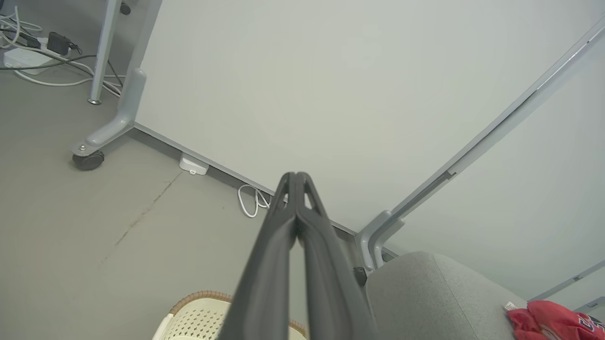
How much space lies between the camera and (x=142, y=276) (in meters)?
0.486

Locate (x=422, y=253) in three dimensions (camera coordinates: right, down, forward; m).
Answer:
(0.335, 0.254, 0.633)

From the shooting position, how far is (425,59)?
2.025 ft

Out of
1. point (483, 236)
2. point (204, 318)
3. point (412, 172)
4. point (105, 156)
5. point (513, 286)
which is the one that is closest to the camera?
point (204, 318)

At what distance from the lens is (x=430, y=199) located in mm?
870

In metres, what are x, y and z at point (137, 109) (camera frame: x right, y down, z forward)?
(-0.500, -0.161, 0.687)

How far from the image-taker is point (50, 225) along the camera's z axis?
45.3cm

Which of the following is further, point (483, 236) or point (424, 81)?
point (483, 236)

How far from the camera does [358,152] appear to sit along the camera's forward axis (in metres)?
0.765

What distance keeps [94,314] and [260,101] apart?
596mm

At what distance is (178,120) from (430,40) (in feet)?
2.466

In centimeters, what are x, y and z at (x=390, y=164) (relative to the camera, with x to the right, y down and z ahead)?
(30.1, 0.5, 78.9)

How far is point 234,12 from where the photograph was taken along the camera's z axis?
1.847ft

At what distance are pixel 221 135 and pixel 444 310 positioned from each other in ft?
2.425

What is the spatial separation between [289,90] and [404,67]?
0.323 m

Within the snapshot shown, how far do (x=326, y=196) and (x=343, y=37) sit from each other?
523mm

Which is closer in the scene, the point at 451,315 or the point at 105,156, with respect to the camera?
the point at 451,315

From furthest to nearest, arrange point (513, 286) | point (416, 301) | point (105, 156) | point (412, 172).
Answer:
point (513, 286) > point (412, 172) > point (105, 156) > point (416, 301)

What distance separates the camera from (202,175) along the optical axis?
2.660 ft

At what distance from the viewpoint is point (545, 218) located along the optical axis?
918 mm

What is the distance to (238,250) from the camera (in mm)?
672

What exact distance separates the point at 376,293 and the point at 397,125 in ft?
1.629
